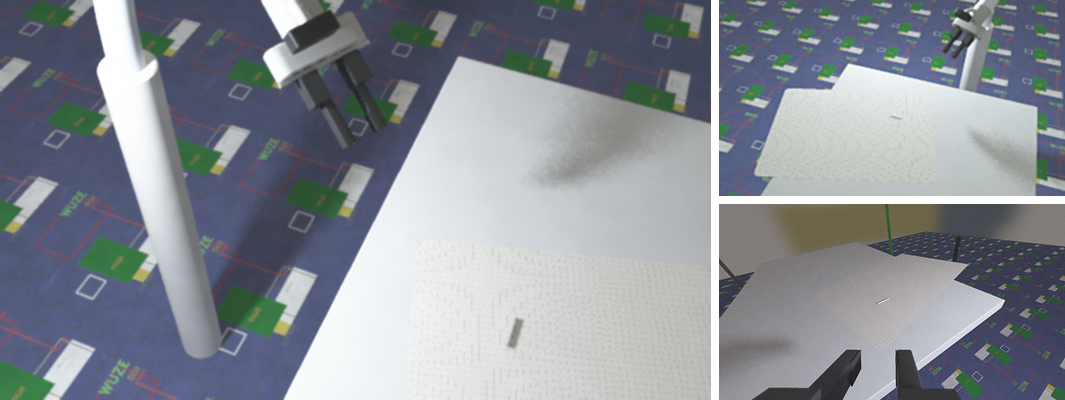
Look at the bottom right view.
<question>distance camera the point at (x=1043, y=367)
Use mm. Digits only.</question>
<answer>954</answer>
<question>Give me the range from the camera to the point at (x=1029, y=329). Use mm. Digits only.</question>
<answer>1221</answer>
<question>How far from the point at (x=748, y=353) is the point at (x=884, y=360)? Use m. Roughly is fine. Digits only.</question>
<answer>0.32</answer>
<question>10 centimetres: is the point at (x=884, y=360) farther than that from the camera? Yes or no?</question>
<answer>yes</answer>
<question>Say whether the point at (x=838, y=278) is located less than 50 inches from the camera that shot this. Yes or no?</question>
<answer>yes</answer>
